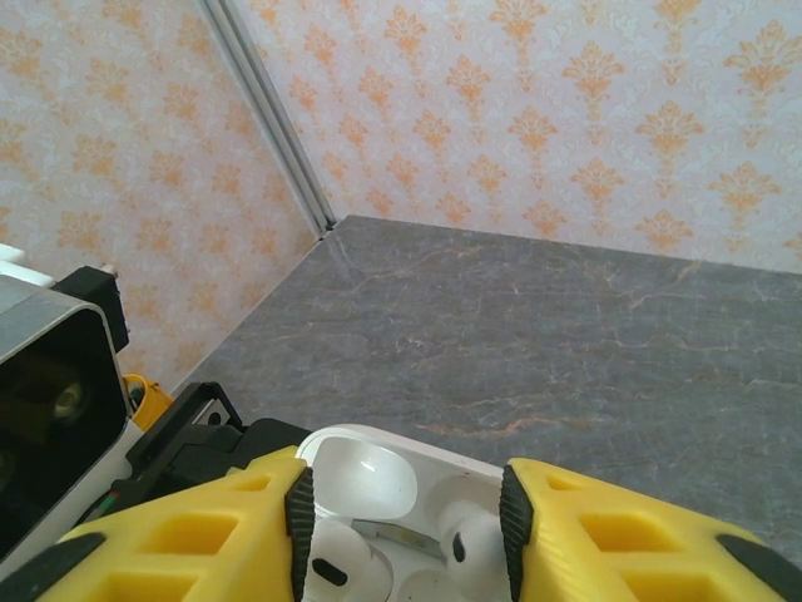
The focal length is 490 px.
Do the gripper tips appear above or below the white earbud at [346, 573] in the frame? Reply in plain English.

The gripper tips appear above the white earbud at [346, 573] in the frame.

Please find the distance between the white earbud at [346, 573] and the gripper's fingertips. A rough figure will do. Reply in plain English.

Roughly 0.03 m.

